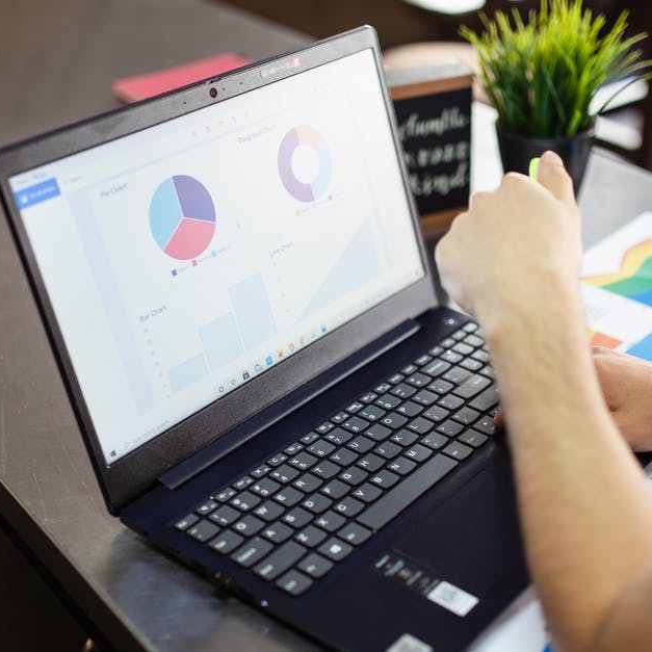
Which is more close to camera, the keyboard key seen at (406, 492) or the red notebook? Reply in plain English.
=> Depth-wise, of the keyboard key seen at (406, 492) and the red notebook, the nearer is the keyboard key.
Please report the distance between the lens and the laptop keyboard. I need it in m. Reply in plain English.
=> Looking through the camera, the laptop keyboard is about 0.864 m away.
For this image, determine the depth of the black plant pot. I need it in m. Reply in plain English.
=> From the lens, the black plant pot is about 1.086 m away.
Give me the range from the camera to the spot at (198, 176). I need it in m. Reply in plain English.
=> The camera depth at the spot at (198, 176) is 0.852 m.
